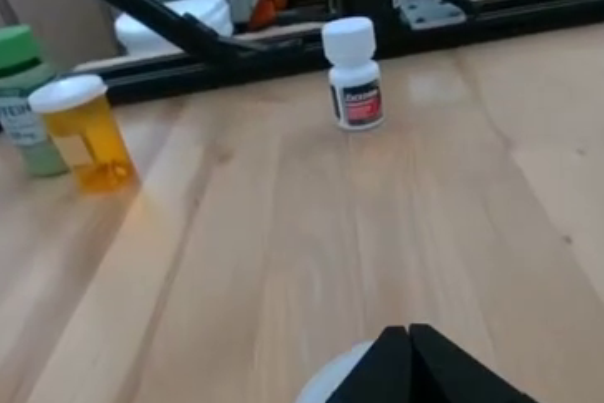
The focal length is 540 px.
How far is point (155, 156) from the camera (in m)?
0.362
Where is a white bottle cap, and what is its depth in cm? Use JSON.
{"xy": [349, 30], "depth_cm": 31.1}
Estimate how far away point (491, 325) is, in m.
0.194
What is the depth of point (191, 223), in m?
0.285
